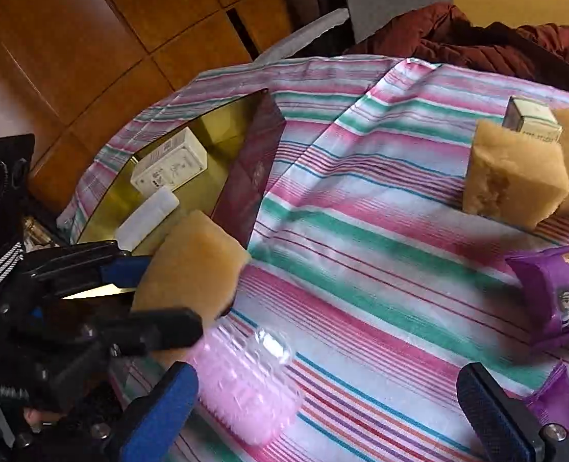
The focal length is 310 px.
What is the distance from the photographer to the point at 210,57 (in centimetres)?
113.4

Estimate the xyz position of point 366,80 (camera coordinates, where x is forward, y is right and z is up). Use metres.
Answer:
(0.385, 0.104, 0.209)

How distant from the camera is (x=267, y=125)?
13.33 inches

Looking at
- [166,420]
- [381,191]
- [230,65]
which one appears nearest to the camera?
[166,420]

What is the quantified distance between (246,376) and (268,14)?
1.512 m

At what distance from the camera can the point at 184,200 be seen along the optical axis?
1.274 feet

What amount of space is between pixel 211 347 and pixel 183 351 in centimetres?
1.4

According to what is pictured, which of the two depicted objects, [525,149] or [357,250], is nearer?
[525,149]

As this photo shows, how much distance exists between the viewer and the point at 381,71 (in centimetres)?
39.0

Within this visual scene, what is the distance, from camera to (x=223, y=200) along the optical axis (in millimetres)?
246

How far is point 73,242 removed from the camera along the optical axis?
560mm

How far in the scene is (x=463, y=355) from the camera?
14.5 cm

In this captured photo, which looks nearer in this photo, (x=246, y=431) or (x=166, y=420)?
(x=166, y=420)

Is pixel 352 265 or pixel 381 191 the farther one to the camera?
pixel 381 191

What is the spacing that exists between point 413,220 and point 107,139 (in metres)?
1.091

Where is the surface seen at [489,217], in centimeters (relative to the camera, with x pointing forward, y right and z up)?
(18.7, 14.3, 1.4)

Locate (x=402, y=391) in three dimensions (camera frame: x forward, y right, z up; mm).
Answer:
(148, 64, -88)

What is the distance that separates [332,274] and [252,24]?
1357 mm

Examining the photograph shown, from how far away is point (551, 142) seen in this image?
0.133 meters

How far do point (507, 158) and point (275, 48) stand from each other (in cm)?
82.9

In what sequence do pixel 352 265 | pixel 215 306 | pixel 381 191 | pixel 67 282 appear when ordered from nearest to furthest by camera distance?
pixel 215 306 → pixel 67 282 → pixel 352 265 → pixel 381 191

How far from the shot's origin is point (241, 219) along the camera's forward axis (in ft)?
0.883

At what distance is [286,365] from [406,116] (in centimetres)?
26.7
